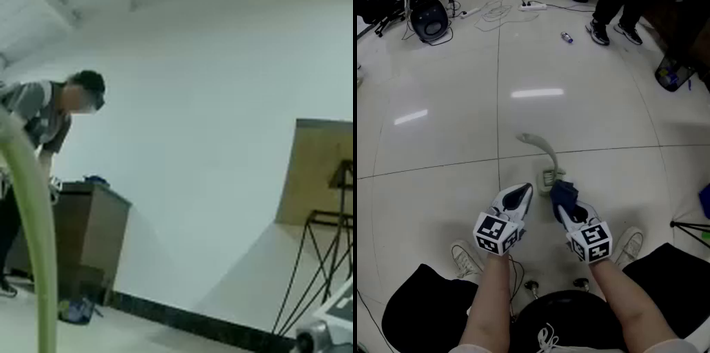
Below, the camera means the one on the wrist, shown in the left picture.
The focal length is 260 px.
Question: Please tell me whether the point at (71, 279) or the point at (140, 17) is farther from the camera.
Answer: The point at (140, 17).

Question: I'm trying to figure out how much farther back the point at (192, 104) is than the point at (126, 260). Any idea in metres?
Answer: 0.32 m.

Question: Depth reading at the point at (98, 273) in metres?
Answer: 1.12 m.

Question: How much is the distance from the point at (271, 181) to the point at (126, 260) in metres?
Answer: 1.00 m.

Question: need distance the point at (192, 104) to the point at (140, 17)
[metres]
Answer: 1.16 m.

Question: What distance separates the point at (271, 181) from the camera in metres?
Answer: 1.67 m.

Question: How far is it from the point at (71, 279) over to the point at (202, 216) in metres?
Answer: 0.92 m.

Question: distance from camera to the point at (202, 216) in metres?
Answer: 1.70 m.

